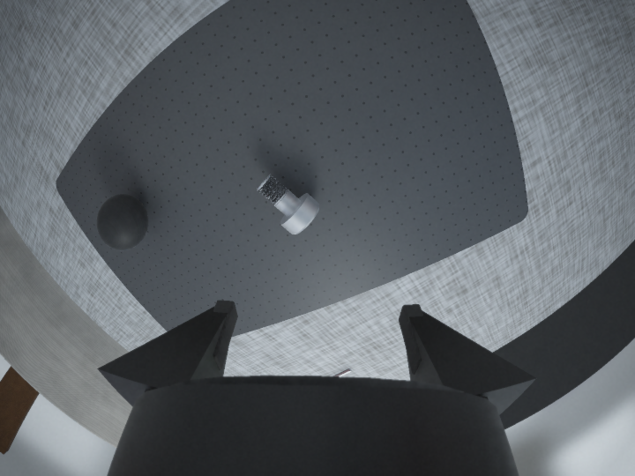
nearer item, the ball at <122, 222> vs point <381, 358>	The ball at <122, 222>
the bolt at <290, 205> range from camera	18.8 cm
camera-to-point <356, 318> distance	27.1 cm
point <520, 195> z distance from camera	19.7 cm
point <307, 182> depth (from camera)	20.3 cm
